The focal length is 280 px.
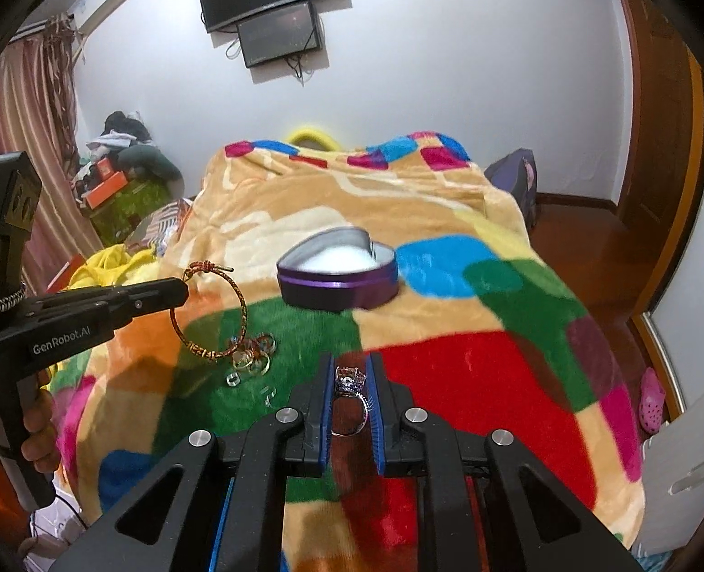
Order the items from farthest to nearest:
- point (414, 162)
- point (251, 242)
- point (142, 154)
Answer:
1. point (142, 154)
2. point (414, 162)
3. point (251, 242)

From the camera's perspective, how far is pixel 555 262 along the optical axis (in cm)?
105.1

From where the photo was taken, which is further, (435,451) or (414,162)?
(414,162)

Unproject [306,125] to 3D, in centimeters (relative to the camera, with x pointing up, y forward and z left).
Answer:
(85.5, 130.7, 23.7)

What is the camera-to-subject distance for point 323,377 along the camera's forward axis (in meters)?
0.099

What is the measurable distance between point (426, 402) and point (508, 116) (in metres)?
1.597

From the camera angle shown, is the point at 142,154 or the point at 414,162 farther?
the point at 142,154

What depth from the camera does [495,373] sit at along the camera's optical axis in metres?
0.152

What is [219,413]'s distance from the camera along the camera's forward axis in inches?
6.21

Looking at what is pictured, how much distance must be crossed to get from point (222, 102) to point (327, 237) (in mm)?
1512

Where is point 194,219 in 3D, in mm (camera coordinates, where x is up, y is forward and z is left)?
(170, 614, 394)

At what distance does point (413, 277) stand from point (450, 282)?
1.35 inches

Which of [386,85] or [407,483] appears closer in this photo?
[407,483]

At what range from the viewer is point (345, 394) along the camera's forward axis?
116mm

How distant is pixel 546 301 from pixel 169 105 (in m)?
1.957

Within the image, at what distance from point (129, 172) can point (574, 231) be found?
260.1 cm

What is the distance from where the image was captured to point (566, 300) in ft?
0.673

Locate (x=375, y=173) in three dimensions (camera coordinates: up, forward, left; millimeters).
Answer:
(288, 681, -62)

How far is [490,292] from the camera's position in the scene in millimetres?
216

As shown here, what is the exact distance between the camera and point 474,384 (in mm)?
150

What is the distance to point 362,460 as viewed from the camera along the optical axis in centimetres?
13.0

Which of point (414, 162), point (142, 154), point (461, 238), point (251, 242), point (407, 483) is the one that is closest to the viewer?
point (407, 483)

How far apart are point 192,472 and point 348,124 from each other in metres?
1.527
